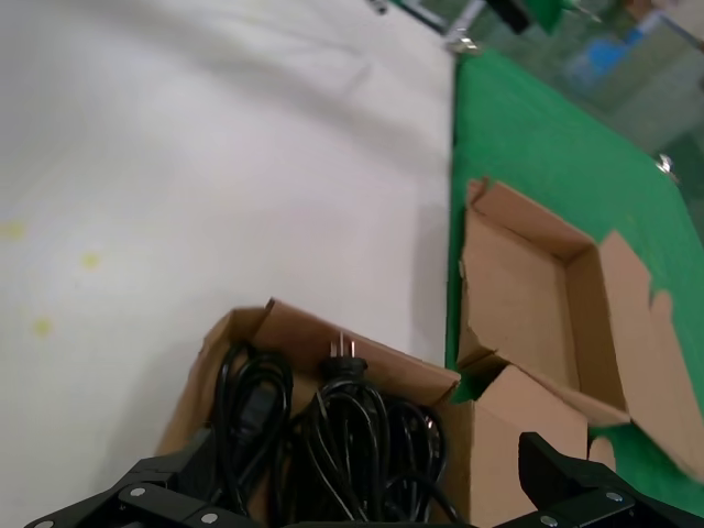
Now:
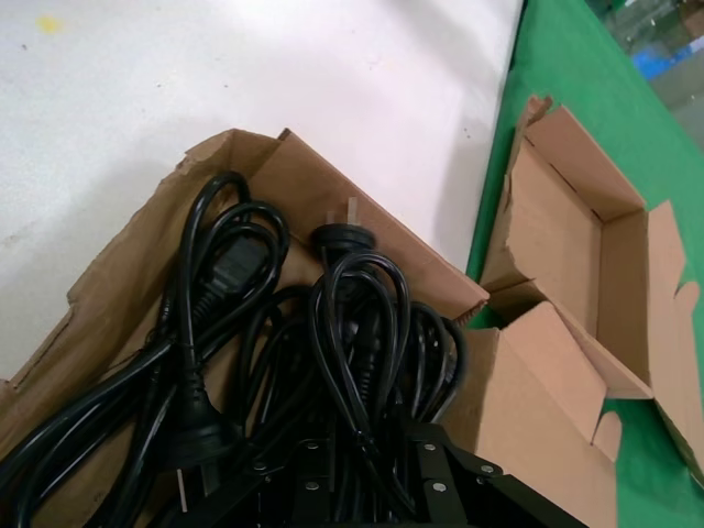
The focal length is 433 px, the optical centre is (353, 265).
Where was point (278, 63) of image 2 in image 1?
[257, 222]
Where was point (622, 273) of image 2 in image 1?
[587, 307]
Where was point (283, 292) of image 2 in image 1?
[295, 419]
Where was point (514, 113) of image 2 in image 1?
[462, 191]
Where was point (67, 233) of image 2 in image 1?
[131, 418]
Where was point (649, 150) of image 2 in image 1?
[599, 174]
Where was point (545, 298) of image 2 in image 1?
[508, 362]
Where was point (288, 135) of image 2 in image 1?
[274, 304]
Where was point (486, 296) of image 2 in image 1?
[458, 377]
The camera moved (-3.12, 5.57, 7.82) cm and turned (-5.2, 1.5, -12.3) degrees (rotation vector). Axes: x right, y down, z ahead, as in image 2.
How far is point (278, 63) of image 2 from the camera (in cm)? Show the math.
Same point in image 1: (257, 222)
Lens distortion: small
With the camera's turn undone = (257, 222) rotated by (5.2, -1.5, 12.3) degrees = (259, 161)
Disparity in y = 161 - 63 = 98 px
Pixels from centre = 161 - 265 = -104 px
Depth = (focal length × move down - pixels from centre × move ahead) / disparity = (433 × 5.57 - (-104) × 7.82) / 98 = (2411.81 - (-813.28)) / 98 = 3225.09 / 98 = 32.9 cm
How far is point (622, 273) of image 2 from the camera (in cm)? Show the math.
Same point in image 1: (587, 307)
Lens distortion: small
With the camera's turn undone = (587, 307) rotated by (5.2, -1.5, 12.3) degrees = (561, 314)
Disparity in x = 561 - 622 = -61 px
Pixels from centre = 561 - 353 = 208 px
Depth = (focal length × move right - pixels from centre × move ahead) / disparity = (433 × (-3.12) - 208 × 7.82) / (-61) = (-1350.96 - 1626.56) / (-61) = -2977.52 / (-61) = 48.8 cm
